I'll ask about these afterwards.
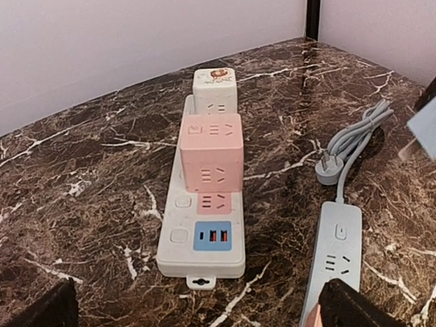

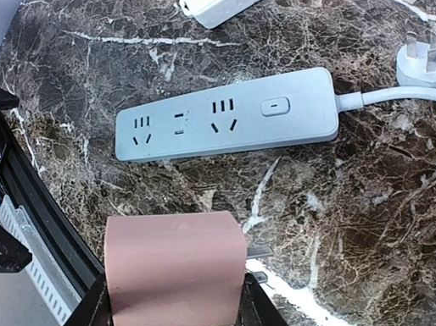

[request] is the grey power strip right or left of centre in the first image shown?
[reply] Right.
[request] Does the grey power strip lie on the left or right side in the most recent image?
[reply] Right.
